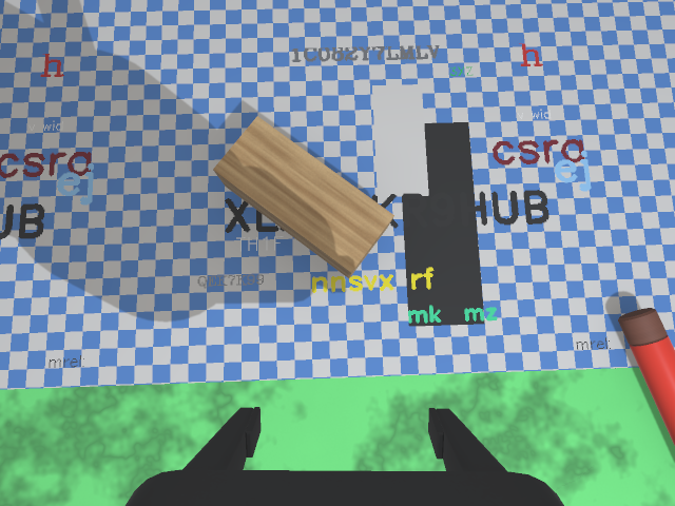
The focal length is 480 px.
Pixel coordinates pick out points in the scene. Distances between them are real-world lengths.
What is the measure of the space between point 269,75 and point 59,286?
146mm

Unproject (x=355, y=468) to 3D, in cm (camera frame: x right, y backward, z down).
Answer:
(0.8, -21.5, 9.8)

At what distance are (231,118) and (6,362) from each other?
15.6 cm

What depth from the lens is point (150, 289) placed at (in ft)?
0.743

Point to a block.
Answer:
(303, 196)

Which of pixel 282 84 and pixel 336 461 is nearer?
pixel 336 461

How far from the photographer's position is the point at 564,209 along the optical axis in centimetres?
23.6

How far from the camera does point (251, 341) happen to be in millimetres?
223

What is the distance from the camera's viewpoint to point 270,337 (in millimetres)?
224

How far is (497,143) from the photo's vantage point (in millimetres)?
241

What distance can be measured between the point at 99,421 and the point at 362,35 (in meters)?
0.229

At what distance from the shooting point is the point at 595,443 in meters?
0.219

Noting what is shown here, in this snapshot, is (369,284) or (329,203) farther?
(369,284)

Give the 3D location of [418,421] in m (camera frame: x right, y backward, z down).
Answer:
(0.037, -0.219, 0.078)

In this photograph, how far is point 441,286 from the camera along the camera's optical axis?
0.229 m

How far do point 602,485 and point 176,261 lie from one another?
0.223 metres

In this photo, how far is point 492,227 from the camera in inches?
9.21

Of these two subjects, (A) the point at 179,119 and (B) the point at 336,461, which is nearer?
(B) the point at 336,461
